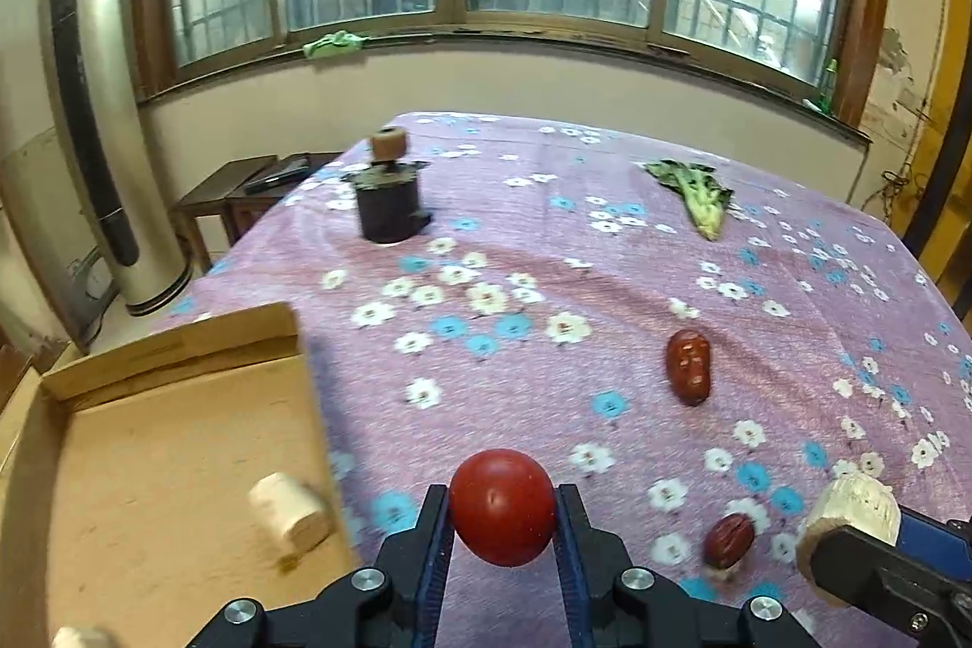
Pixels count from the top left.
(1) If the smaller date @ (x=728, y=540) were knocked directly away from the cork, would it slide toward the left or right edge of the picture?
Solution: Right.
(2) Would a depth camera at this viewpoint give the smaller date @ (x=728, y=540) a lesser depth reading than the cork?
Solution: Yes.
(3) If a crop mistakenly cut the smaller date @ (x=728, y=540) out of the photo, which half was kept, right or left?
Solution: Left.
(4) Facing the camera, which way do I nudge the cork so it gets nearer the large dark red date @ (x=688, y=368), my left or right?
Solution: Left.
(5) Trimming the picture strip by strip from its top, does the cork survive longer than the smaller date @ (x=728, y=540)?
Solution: No.
